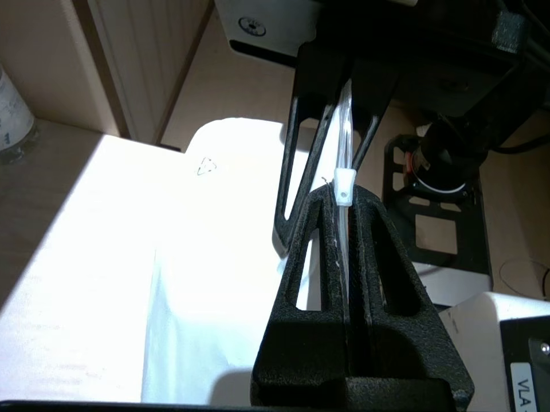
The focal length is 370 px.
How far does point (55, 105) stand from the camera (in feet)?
1.213

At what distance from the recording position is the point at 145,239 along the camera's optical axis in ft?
1.136

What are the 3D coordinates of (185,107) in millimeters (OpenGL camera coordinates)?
(-288, 323, -1249)

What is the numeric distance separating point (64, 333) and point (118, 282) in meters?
0.052

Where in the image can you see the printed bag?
[199, 229]

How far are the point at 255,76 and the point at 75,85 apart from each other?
1.134 m

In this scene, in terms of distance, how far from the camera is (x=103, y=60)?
33.2 cm

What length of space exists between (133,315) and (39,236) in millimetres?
110

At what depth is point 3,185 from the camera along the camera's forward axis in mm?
356

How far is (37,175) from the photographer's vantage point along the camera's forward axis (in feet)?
1.196

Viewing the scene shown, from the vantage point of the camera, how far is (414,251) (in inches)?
18.62

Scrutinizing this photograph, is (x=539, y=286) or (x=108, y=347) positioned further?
(x=539, y=286)

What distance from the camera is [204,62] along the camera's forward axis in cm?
138.2

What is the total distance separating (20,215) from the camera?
34.4 centimetres

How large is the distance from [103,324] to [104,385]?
0.149ft

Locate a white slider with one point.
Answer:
(344, 186)

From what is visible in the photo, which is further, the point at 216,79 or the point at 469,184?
the point at 216,79

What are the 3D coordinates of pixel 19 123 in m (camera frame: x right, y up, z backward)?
(-0.223, 0.072, -0.345)

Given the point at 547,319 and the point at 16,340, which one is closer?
the point at 547,319
